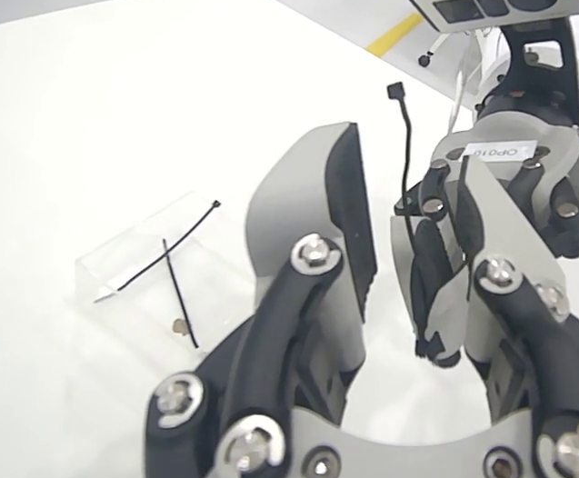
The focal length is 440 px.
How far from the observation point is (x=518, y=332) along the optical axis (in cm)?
7.5

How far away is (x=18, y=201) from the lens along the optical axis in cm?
36.2

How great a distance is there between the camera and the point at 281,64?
0.596 meters

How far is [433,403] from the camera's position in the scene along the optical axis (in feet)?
1.091

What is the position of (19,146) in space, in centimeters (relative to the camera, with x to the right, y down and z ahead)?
(-21.0, -7.4, 39.2)

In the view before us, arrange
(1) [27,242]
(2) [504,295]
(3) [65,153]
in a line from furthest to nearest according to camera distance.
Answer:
(3) [65,153]
(1) [27,242]
(2) [504,295]

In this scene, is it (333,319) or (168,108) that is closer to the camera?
(333,319)

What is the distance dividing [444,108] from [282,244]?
0.633m

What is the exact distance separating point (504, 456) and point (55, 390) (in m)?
0.283

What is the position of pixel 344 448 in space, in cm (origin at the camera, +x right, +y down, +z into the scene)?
(0.8, 3.0, 6.7)

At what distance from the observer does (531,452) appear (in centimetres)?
6.0

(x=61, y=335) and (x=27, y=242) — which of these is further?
(x=27, y=242)

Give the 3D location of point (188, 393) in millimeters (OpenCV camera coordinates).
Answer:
(-16, 25, 83)

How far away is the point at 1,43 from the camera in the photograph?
45.8 centimetres

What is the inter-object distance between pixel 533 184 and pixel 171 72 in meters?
0.459

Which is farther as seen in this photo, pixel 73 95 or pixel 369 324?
pixel 73 95

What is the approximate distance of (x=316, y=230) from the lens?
0.101 m

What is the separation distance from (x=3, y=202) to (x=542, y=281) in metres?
0.374

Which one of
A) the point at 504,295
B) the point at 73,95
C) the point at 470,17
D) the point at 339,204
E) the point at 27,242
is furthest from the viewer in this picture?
the point at 73,95

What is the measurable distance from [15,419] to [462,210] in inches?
10.55

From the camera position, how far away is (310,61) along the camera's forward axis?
629 mm

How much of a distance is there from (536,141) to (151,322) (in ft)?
0.882

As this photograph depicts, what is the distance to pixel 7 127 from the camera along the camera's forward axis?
15.77 inches
